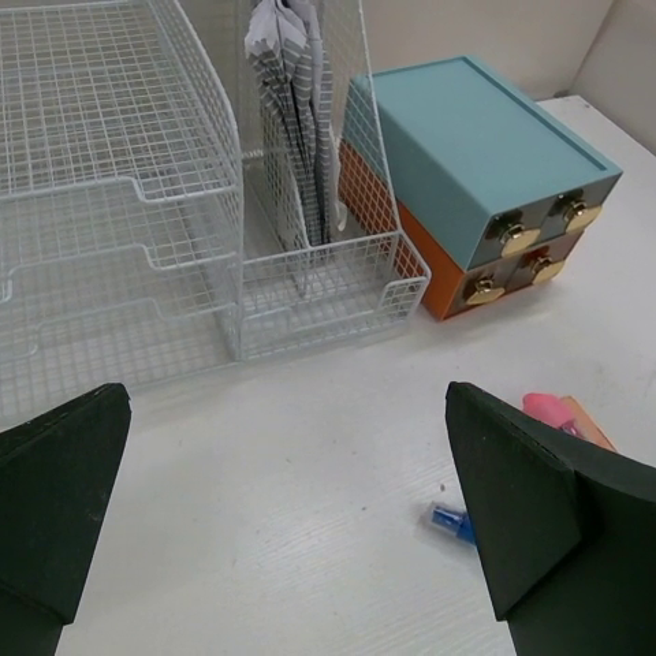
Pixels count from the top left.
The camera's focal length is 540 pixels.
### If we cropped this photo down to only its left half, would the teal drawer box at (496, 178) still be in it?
no

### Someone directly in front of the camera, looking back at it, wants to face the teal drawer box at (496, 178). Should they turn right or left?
left

